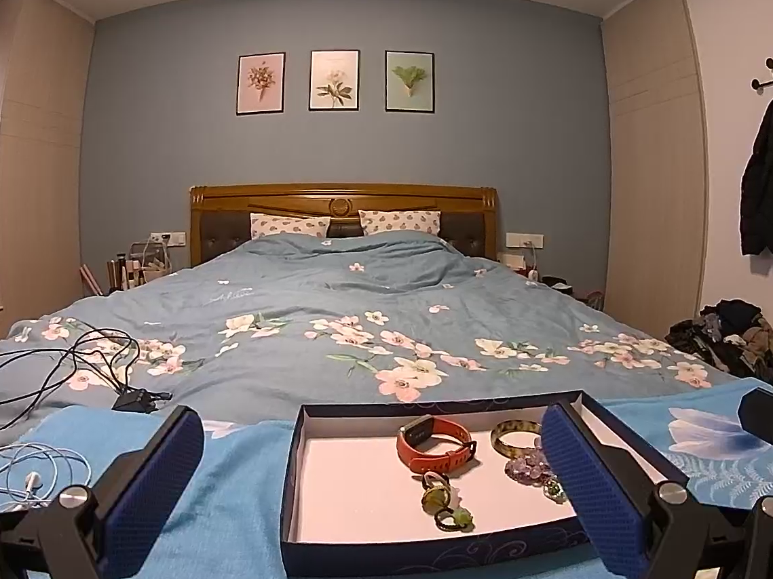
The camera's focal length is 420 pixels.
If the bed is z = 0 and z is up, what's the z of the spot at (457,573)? 0 millimeters
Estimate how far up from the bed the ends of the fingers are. 153 millimeters
